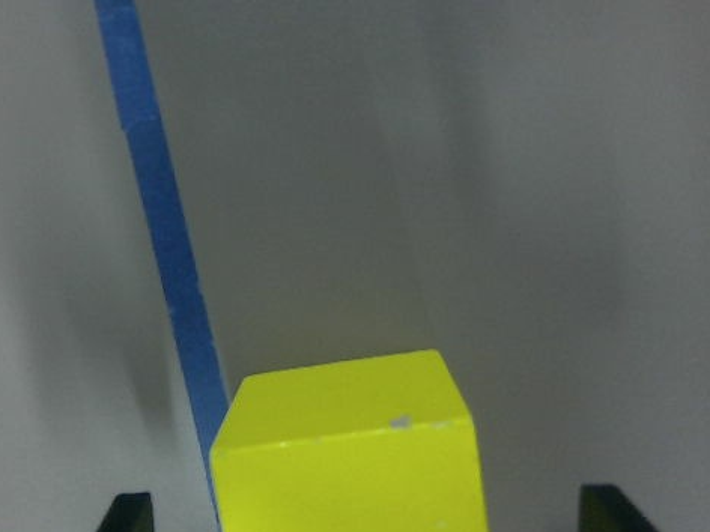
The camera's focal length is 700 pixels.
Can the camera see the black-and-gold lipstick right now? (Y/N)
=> N.
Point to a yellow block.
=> column 348, row 495
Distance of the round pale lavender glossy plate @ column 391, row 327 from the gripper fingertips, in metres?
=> Not in view.
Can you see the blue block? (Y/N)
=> N.
